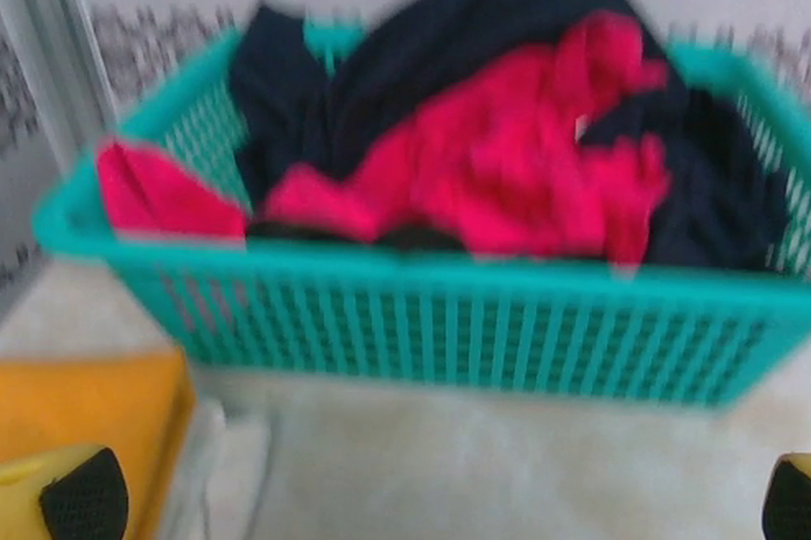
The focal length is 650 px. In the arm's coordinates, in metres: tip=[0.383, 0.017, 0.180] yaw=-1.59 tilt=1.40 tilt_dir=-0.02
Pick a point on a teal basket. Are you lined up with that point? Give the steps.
Teal basket: at (670, 335)
Spot straight below the gripper: below the image
Offset right in the image ≈ 0.097 m
Offset up in the image ≈ 0.140 m
Image right, in the arm's axes = (cos(yaw), sin(yaw)) = (cos(-1.59), sin(-1.59)) = (-0.019, -1.000)
Image up, in the arm's axes = (-sin(yaw), cos(yaw)) = (1.000, -0.019)
Move = offset right × image right + offset up × image up = 0.097 × (-0.019, -1.000) + 0.140 × (1.000, -0.019) = (0.138, -0.100) m
Target = tip + move = (0.383, 0.017) + (0.138, -0.100) = (0.521, -0.083) m
Distance to move = √(0.138² + (-0.100)²) = 0.170 m
Lined up (within 0.02 m)? 0.170 ≥ 0.02, so no
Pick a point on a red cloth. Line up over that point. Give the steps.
Red cloth: at (487, 165)
Spot straight below the gripper: below the image
Offset right in the image ≈ 0.025 m
Offset up in the image ≈ 0.245 m
Image right, in the arm's axes = (cos(yaw), sin(yaw)) = (cos(-1.59), sin(-1.59)) = (-0.019, -1.000)
Image up, in the arm's axes = (-sin(yaw), cos(yaw)) = (1.000, -0.019)
Move = offset right × image right + offset up × image up = 0.025 × (-0.019, -1.000) + 0.245 × (1.000, -0.019) = (0.245, -0.030) m
Target = tip + move = (0.383, 0.017) + (0.245, -0.030) = (0.628, -0.013) m
Distance to move = √(0.245² + (-0.030)²) = 0.247 m
Lined up before the move (within 0.02 m)? 0.247 ≥ 0.02, so no
